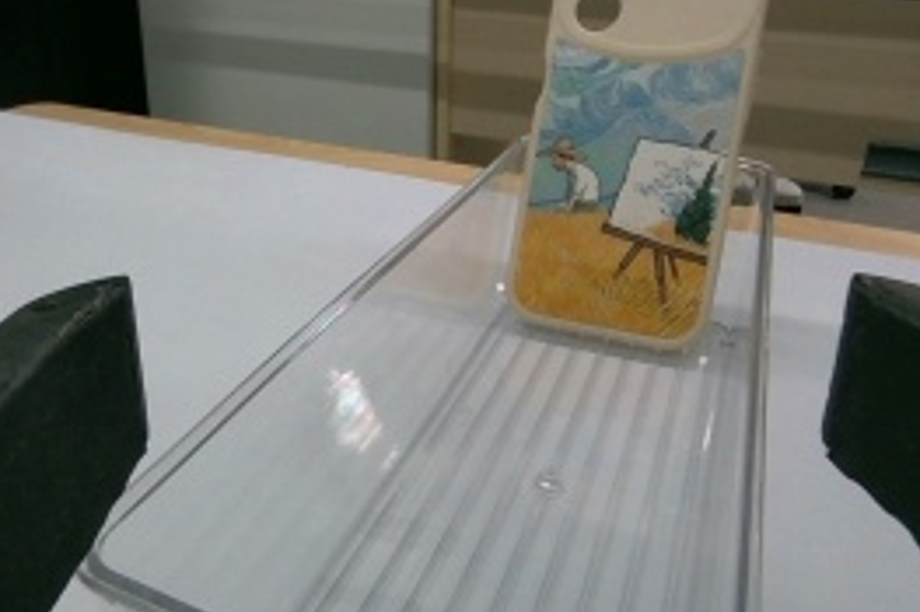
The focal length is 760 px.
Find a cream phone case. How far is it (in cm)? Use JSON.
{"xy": [659, 12], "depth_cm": 29.2}
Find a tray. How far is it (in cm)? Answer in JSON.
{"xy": [460, 501], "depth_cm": 22.3}
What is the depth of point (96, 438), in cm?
8.2
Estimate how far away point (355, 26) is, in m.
1.60
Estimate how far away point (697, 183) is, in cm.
28.6
